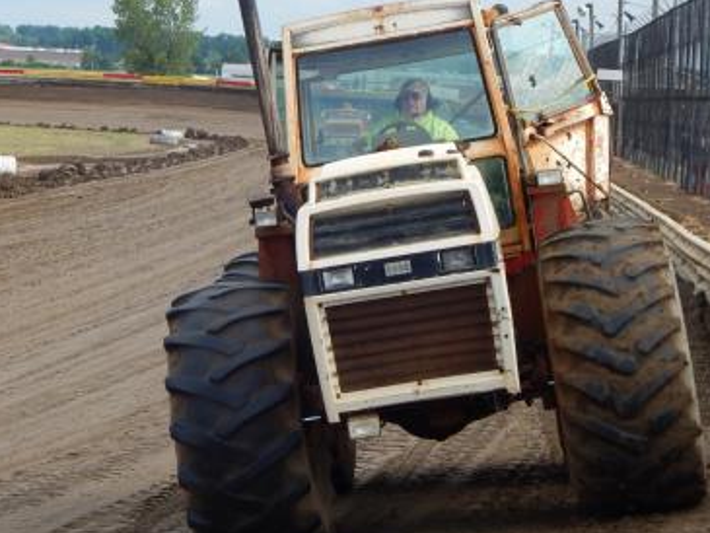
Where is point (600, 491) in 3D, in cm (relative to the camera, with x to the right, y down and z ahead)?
(102, 94, 830)

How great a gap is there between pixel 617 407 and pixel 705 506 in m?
0.75

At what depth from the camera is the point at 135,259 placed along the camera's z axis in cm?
2413

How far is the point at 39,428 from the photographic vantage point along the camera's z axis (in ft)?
42.1

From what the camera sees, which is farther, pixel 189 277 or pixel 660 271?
pixel 189 277

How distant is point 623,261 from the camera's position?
828 centimetres

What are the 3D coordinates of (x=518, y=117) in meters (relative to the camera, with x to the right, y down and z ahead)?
(0.77, -0.70, 9.35)

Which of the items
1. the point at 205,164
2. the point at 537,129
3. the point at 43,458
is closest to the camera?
the point at 537,129

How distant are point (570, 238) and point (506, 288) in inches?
17.7

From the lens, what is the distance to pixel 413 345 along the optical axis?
8276mm

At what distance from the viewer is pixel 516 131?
30.5ft

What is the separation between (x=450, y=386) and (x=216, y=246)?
1781cm

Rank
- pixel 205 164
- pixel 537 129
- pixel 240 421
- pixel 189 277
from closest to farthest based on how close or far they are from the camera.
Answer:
pixel 240 421, pixel 537 129, pixel 189 277, pixel 205 164

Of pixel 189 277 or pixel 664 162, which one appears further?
pixel 664 162

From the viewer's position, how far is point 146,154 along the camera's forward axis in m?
50.8

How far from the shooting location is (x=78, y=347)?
16854mm

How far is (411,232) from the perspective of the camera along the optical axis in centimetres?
823

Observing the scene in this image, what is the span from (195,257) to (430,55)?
1527 centimetres

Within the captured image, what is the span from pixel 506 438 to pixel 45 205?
21.1 meters

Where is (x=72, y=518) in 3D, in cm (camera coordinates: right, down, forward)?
(-139, 124, 972)

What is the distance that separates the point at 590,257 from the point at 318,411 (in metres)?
1.37

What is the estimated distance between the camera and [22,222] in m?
28.6

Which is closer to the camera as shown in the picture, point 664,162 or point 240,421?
point 240,421
